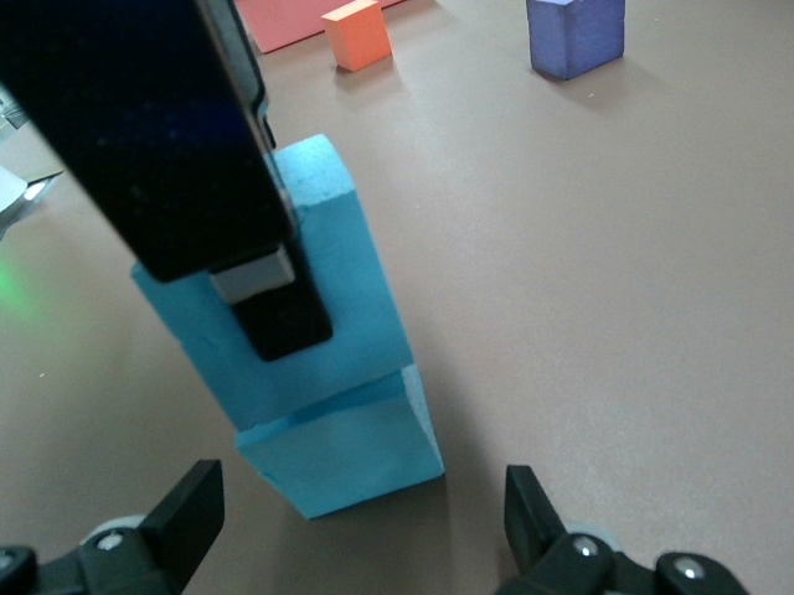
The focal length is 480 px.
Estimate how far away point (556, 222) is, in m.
0.29
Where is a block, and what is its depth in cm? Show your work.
Location: (577, 36)
Edge pixels: (530, 39), (623, 39)
Size in the image = 623 - 530 = 93 px
Actual size ≈ 7.9 cm
Depth = focal length × actual size / size in the image = 480 × 7.9 / 93 = 40.8 cm
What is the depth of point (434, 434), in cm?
21.4
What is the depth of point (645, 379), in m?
0.20
